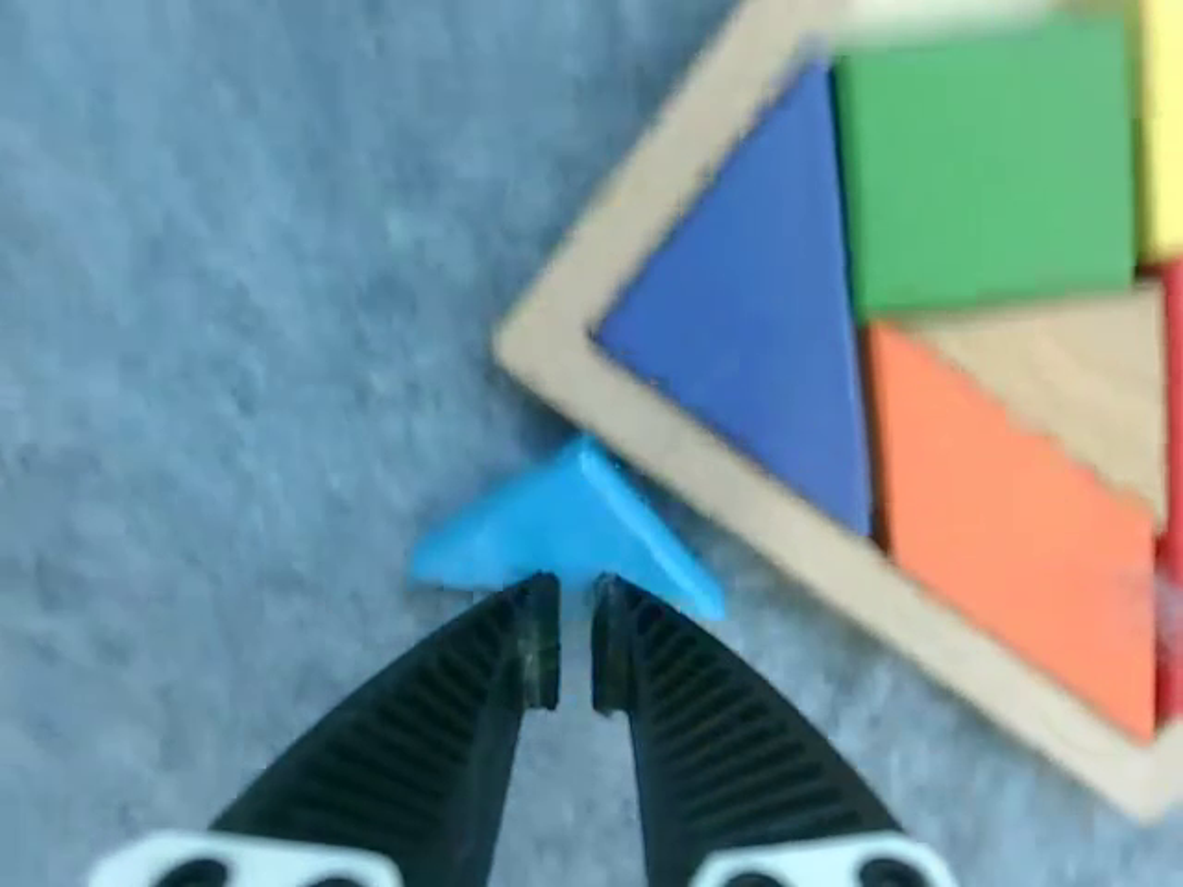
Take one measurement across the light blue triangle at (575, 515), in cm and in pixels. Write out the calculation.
Real size ~ 2.2 cm
Edge pixels: (567, 586), (586, 436)
Size in pixels = sqrt((586 - 567)**2 + (586 - 436)**2) = 151 px
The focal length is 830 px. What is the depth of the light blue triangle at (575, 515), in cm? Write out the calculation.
Distance = focal length * real size / size in pixels = 830 * 2.2 / 151 = 12.1 cm
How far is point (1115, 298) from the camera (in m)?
0.107
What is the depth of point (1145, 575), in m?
0.114
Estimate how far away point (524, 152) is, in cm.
11.3
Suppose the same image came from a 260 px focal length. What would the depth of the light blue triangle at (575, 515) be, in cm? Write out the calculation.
Distance = focal length * real size / size in pixels = 260 * 2.2 / 151 = 3.8 cm
